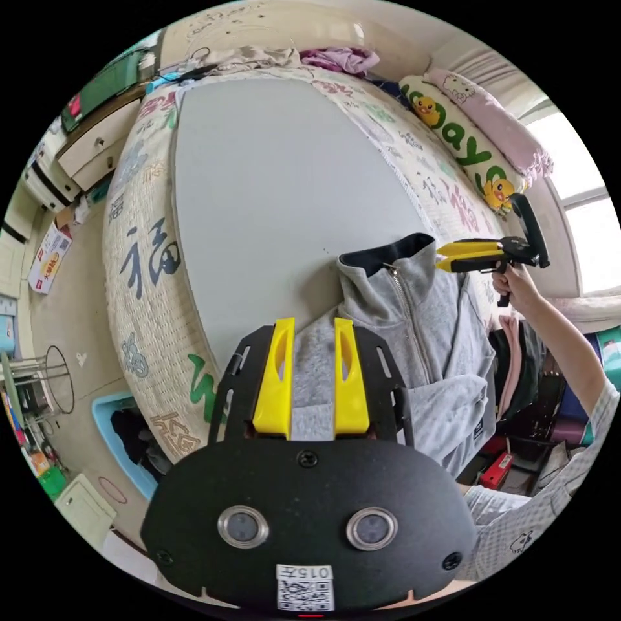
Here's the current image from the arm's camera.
How distant is pixel (336, 234) from pixel (399, 209) (centimeters)? Number only.
18.6

How distant is pixel (208, 212) from pixel (174, 385) (centimeters)? Number only.
24.9

How distant is pixel (380, 309) from pixel (332, 311) (centimeters)? Number only.
6.9

Camera distance of pixel (380, 309) (centimeters)? Number only.
24.8

